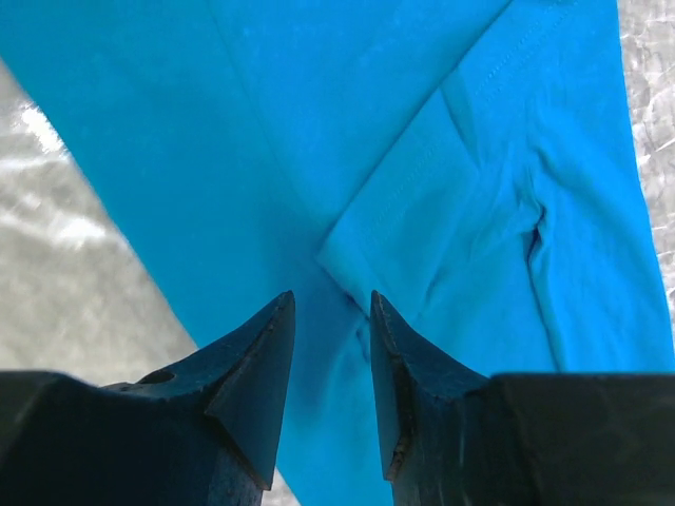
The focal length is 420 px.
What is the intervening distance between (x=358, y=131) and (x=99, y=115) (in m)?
0.10

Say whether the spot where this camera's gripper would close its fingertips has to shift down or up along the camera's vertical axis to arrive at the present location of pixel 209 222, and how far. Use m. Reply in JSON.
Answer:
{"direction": "up", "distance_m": 0.030}

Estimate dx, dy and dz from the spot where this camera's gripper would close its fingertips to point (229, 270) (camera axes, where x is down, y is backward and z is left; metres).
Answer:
(-0.010, -0.029, 0.045)

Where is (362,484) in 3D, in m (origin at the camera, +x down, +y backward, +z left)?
(0.136, -0.239, -0.010)

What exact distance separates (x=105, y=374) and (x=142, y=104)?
0.12 meters

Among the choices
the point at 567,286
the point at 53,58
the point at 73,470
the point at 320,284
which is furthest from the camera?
the point at 567,286

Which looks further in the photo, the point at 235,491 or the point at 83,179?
the point at 83,179

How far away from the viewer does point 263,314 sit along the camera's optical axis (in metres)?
0.12

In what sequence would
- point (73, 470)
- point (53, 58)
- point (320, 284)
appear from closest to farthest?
point (73, 470) < point (53, 58) < point (320, 284)

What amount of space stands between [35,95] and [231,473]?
0.14 meters

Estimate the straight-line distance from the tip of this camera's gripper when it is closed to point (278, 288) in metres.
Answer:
0.04

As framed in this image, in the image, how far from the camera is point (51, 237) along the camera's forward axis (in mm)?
158

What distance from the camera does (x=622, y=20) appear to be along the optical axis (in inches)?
7.70

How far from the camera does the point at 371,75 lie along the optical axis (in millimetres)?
167

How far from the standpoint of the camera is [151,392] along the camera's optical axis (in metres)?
0.06

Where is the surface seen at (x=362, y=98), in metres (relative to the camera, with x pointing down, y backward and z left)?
(-0.062, -0.169, -0.007)

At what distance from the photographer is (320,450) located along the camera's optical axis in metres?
0.22

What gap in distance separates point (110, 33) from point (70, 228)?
7.3 cm

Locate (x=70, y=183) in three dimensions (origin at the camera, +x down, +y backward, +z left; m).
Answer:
(-0.025, -0.154, 0.103)

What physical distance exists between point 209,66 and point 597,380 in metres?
0.16

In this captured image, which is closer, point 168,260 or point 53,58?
point 53,58

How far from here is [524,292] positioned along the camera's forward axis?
0.23m

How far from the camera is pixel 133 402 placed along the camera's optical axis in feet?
0.14

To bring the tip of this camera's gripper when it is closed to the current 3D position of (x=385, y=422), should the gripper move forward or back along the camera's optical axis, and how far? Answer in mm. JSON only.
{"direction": "back", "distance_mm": 50}

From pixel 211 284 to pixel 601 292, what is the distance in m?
0.22

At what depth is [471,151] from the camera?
188mm
